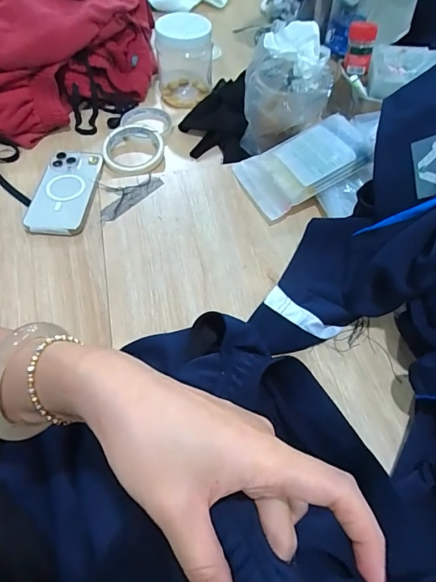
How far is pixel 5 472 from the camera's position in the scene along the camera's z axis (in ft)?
1.24

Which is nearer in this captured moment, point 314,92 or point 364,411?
point 364,411

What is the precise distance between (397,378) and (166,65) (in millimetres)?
668

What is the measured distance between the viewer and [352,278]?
0.42 meters

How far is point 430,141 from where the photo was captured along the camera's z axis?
379 mm

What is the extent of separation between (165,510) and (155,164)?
53.0 centimetres

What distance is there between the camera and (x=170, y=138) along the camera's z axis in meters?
0.68

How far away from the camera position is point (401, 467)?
14.07 inches

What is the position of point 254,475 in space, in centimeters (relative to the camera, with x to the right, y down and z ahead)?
(1.7, 8.2, 18.5)

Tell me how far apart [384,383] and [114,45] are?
676 mm

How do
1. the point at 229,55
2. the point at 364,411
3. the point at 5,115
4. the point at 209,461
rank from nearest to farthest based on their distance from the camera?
1. the point at 209,461
2. the point at 364,411
3. the point at 5,115
4. the point at 229,55

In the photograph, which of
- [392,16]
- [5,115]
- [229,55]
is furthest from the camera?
[229,55]

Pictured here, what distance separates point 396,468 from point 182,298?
0.27m

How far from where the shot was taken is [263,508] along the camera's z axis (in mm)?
202

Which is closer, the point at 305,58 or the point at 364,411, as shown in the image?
the point at 364,411

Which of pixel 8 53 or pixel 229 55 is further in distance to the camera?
pixel 229 55

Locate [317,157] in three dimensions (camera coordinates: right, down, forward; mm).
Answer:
(132, -176, 519)

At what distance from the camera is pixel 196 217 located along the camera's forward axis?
1.728 feet

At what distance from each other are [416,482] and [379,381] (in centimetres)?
10.0

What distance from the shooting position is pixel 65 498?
356 millimetres

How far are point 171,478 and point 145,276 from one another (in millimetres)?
305

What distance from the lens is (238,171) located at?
0.56 metres

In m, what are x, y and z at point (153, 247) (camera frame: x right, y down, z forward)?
(-0.079, -0.054, 0.495)
